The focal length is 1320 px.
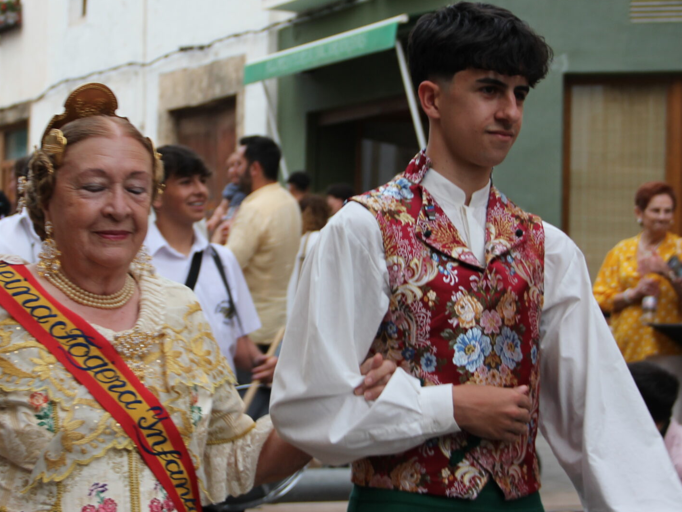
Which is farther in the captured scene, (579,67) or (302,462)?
(579,67)

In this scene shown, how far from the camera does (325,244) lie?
281 cm

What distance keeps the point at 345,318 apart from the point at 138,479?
56 cm

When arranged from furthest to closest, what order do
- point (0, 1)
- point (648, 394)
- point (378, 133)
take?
1. point (0, 1)
2. point (378, 133)
3. point (648, 394)

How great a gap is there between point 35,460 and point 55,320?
31cm

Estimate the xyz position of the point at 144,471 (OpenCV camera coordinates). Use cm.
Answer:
(-42, 46, 281)

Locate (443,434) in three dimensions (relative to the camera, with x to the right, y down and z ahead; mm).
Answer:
(207, 359, 2675)

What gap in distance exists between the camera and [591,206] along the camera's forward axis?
43.9ft

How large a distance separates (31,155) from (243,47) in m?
14.5

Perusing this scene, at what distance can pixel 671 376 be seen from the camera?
5433 mm

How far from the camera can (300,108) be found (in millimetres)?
16485

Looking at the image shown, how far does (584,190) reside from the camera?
1339 cm

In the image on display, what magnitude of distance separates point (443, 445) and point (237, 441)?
0.59m

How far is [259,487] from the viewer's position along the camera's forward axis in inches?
171

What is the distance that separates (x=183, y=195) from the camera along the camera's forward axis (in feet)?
17.3

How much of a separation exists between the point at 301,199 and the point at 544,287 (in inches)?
268

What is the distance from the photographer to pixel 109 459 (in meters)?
2.78

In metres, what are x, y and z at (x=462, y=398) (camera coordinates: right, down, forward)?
(0.24, 0.28, 2.65)

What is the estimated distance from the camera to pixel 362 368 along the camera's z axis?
2.71m

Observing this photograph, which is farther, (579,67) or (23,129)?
(23,129)

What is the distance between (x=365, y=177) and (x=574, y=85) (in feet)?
12.2

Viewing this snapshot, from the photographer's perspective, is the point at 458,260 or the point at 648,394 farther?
the point at 648,394

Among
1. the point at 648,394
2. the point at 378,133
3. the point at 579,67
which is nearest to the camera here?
the point at 648,394
